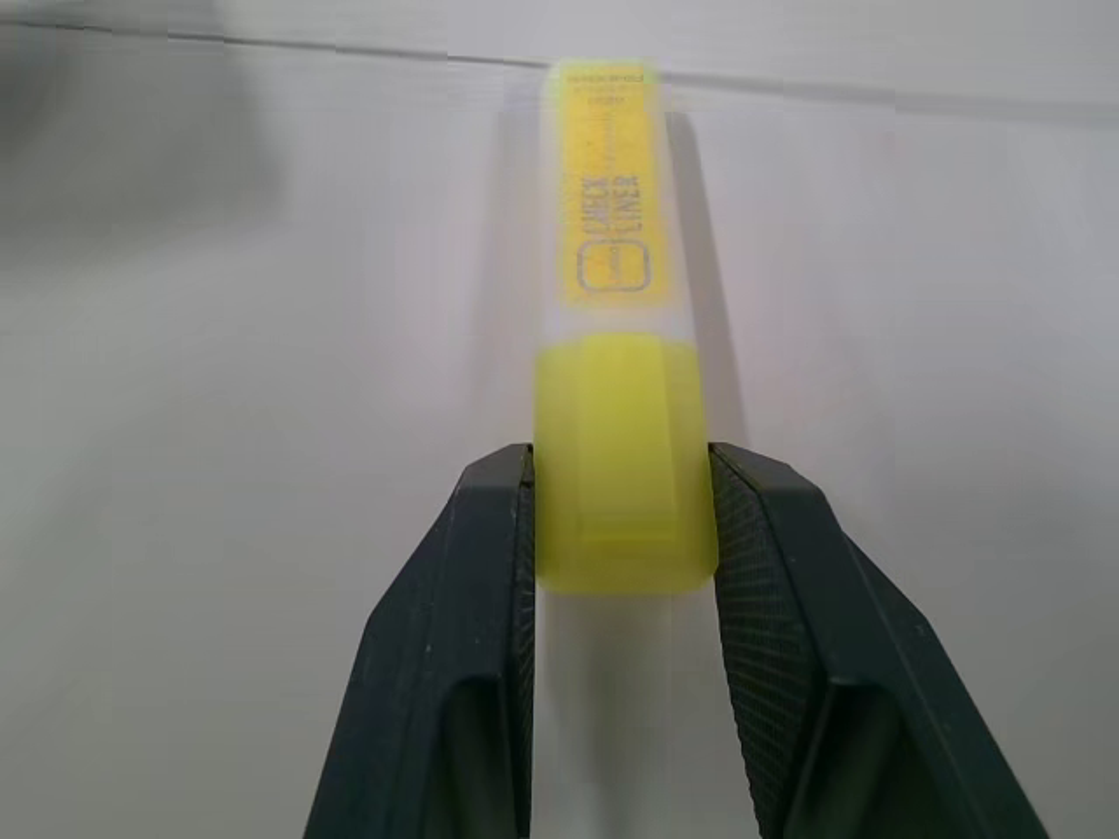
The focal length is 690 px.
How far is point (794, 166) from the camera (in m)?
0.16
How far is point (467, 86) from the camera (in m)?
0.18
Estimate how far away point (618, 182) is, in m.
0.12
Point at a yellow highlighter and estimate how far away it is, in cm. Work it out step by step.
Position in the image: (611, 298)
Endpoints: (546, 329), (694, 327)
Size in pixels = √((694 − 546)² + (329 − 327)²) = 148 px
Physical size ≈ 2.2 cm
Depth = focal length × physical size ÷ size in pixels = 690 × 2.2 ÷ 148 = 10.3 cm
